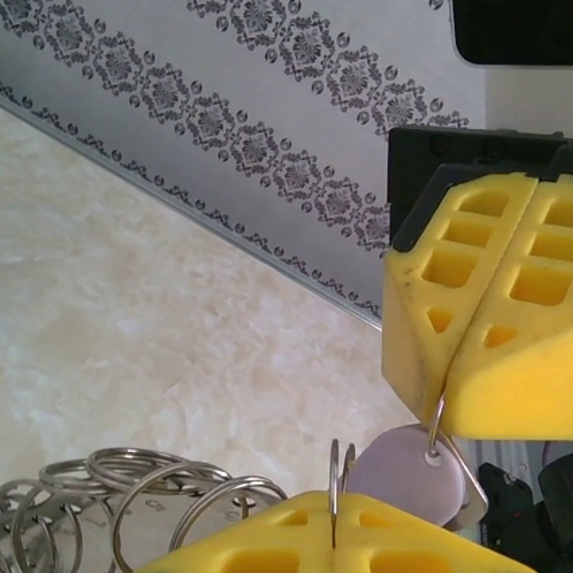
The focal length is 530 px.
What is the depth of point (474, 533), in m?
0.52
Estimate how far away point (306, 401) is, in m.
0.51
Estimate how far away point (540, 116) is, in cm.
14.8
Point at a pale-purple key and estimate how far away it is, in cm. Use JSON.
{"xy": [390, 471], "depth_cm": 10.9}
